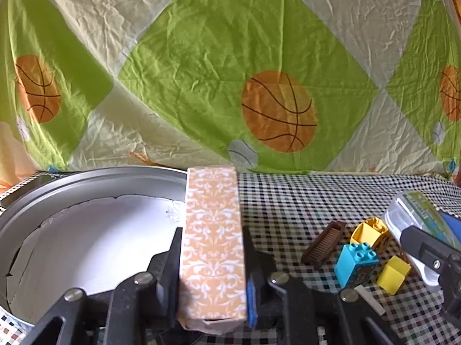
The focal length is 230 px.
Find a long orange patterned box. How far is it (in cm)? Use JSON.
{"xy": [213, 270], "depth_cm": 8.2}
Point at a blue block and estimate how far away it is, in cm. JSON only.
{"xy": [358, 260], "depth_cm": 17.6}
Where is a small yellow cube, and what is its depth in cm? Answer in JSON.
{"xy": [391, 278], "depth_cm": 16.7}
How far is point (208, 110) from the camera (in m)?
0.41
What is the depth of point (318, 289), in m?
0.19
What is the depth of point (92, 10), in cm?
31.7
